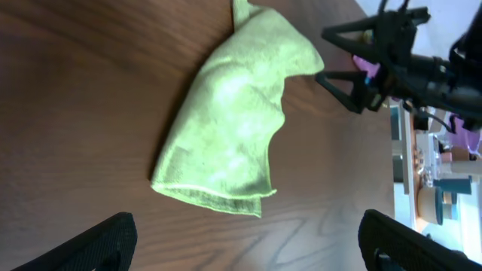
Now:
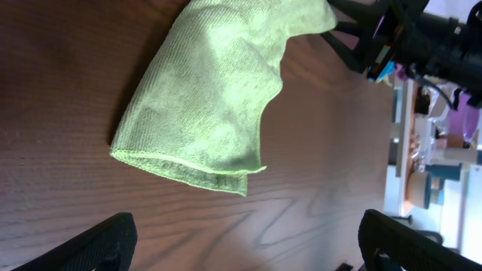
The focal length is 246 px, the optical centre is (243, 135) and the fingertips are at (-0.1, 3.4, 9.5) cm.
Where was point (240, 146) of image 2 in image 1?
[253, 173]
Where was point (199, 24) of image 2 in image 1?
[215, 78]
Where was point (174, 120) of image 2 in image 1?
[198, 155]
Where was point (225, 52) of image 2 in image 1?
[236, 97]
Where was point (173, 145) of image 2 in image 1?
[198, 176]
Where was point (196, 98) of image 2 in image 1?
[215, 137]
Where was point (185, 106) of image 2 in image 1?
[207, 144]
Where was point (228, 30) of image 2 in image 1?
[238, 80]
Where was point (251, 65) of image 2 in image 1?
[257, 104]
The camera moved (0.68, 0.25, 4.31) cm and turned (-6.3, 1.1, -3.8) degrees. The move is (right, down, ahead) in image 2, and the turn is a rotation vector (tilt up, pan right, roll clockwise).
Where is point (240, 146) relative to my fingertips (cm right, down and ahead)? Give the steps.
Match in image 1: (253, 173)
Lens distortion: small
With the camera's turn undone = (253, 173) rotated by (6.3, -1.1, 3.8) degrees = (247, 146)
Shift in x = 247 − 240 = 7 px, too small to triangulate
Depth by eye ≈ 25.9 cm
Right of the camera = (x − centre x) × depth ÷ focal length = (240 − 243) × 25.9 ÷ 246 = -0.3 cm
Down from the camera = (y − centre y) × depth ÷ focal length = (146 − 135) × 25.9 ÷ 246 = 1.2 cm
Offset = (right, down, depth) − fingertips = (-0.3, 1.2, 25.9) − (-0.1, 3.4, 9.5) = (-0.2, -2.2, 16.4) cm
Would closing now pinch that exact spot? no
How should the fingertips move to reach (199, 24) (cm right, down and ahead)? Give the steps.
Match in image 1: (215, 78)
Lens distortion: small
With the camera's turn undone = (215, 78) rotated by (6.3, -1.1, 3.8) degrees = (214, 47)
Shift in y = 47 − 24 = 23 px
Pixels from centre = 47 − 135 = -88 px
Depth = (focal length × move down − pixels from centre × move ahead) ÷ shift = (246 × 0.25 − (-88) × 4.31) ÷ 23 = (61.5 − (-379.28)) ÷ 23 = 440.78 ÷ 23 = 19.2 cm
Right of the camera = (x − centre x) × depth ÷ focal length = (199 − 243) × 19.2 ÷ 246 = -3.4 cm
Down from the camera = (y − centre y) × depth ÷ focal length = (24 − 135) × 19.2 ÷ 246 = -8.7 cm
Offset = (right, down, depth) − fingertips = (-3.4, -8.7, 19.2) − (-0.1, 3.4, 9.5) = (-3.3, -12.1, 9.7) cm
Would closing now pinch that exact spot? no
